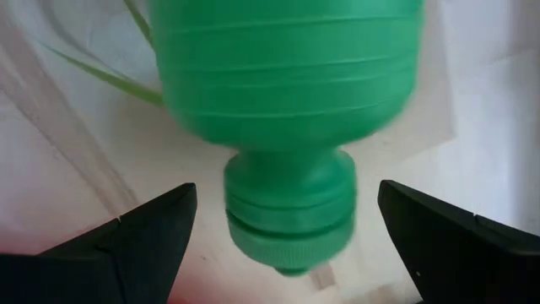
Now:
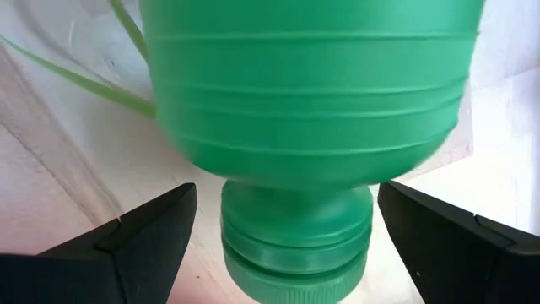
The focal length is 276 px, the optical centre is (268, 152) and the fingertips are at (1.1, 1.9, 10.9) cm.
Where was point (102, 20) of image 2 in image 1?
[117, 19]
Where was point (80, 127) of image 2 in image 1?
[95, 117]
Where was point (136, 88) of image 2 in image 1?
[146, 80]
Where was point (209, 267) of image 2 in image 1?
[214, 249]
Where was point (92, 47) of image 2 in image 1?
[107, 44]
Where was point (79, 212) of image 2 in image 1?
[95, 196]
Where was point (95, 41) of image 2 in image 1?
[111, 38]
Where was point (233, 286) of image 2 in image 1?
[236, 267]
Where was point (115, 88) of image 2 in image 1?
[127, 80]
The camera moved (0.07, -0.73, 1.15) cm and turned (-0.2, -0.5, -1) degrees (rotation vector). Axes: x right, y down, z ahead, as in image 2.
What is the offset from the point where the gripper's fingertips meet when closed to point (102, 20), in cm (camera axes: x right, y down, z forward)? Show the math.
Match in image 1: (117, 19)
Lens distortion: small
Corrected for the turn = (117, 19) rotated by (0.2, 0.5, 1) degrees = (122, 16)
Shift in x = 122 − 102 = 20 px
Pixels from centre = 122 − 268 = -146 px
Depth = (focal length × move right − pixels from centre × move ahead) / shift = (276 × 0.07 − (-146) × 1.15) / 20 = (19.32 − (-167.9)) / 20 = 187.22 / 20 = 9.4 cm
Right of the camera = (x − centre x) × depth / focal length = (102 − 268) × 9.4 / 276 = -5.7 cm
Down from the camera = (y − centre y) × depth / focal length = (20 − 152) × 9.4 / 276 = -4.5 cm
From the fingertips = (right, down, depth) − fingertips = (-5.7, -4.5, 9.4) − (1.1, 1.9, 10.9) = (-6.8, -6.4, -1.5) cm
Between the fingers? no
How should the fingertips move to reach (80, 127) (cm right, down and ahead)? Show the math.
Match in image 1: (95, 117)
Lens distortion: small
Corrected for the turn = (95, 117) rotated by (0.2, 0.5, 1) degrees = (99, 113)
Shift in x = 99 − 80 = 19 px
Pixels from centre = 99 − 268 = -169 px
Depth = (focal length × move right − pixels from centre × move ahead) / shift = (276 × 0.07 − (-169) × 1.15) / 19 = (19.32 − (-194.35)) / 19 = 213.67 / 19 = 11.2 cm
Right of the camera = (x − centre x) × depth / focal length = (80 − 268) × 11.2 / 276 = -7.6 cm
Down from the camera = (y − centre y) × depth / focal length = (127 − 152) × 11.2 / 276 = -1.0 cm
From the fingertips = (right, down, depth) − fingertips = (-7.6, -1.0, 11.2) − (1.1, 1.9, 10.9) = (-8.7, -2.9, 0.3) cm
Between the fingers? no
